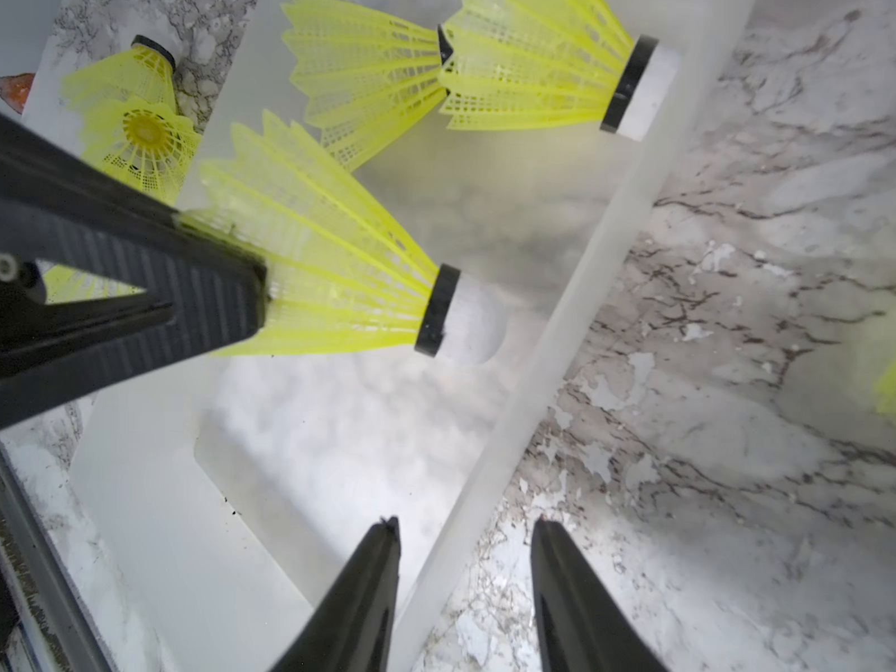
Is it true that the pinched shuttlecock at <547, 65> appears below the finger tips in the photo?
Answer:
no
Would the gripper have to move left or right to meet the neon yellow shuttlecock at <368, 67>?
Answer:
left
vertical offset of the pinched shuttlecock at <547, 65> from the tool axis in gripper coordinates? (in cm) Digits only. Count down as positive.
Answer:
-11
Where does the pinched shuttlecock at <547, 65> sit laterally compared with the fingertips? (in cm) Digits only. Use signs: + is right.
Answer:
3
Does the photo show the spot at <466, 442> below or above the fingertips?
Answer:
above
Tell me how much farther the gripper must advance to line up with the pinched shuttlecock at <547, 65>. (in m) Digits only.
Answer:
0.08
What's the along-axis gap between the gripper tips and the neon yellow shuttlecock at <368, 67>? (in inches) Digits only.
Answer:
4
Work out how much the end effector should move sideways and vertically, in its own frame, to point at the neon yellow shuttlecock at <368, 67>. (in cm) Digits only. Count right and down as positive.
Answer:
-3, -11
